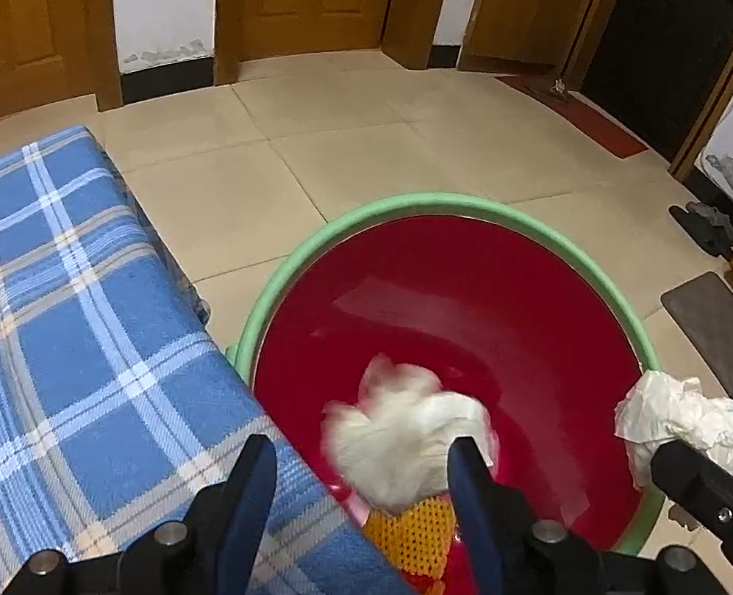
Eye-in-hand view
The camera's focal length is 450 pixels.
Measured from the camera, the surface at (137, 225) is 0.7 ft away.
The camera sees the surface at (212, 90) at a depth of 4.9 ft.
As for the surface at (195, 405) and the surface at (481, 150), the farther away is the surface at (481, 150).
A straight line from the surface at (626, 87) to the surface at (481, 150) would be 4.4 ft long.
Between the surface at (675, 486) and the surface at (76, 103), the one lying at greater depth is the surface at (76, 103).
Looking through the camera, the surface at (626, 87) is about 6.6 ft away.
